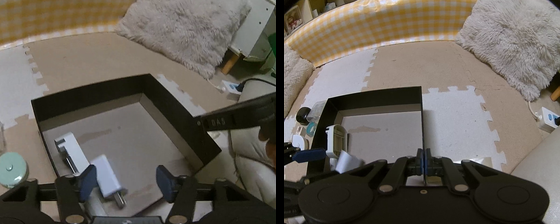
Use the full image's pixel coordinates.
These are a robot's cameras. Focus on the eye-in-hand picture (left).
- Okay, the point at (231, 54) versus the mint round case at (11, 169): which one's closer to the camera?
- The mint round case at (11, 169) is nearer the lens.
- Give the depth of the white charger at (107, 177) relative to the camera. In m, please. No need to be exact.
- 0.18 metres, roughly.
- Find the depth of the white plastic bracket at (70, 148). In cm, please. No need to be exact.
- Estimated at 17 centimetres.
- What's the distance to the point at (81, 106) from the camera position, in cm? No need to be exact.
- Roughly 25 centimetres.
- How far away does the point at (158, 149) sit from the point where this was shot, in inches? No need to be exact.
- Somewhere near 11 inches.
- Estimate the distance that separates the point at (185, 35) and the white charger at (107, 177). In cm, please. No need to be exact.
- Roughly 45 centimetres in a straight line.
